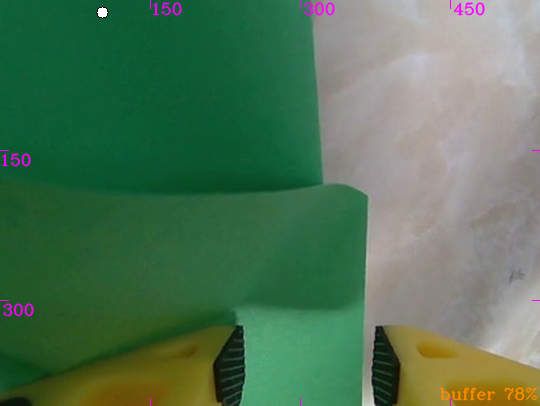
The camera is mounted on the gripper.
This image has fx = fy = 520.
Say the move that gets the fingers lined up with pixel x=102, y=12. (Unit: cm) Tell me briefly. You point straight at pixel x=102, y=12 after moving 2.3 cm to the left and 6.1 cm up.
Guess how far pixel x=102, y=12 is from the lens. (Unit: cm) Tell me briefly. The camera is separated from pixel x=102, y=12 by 5.8 cm.
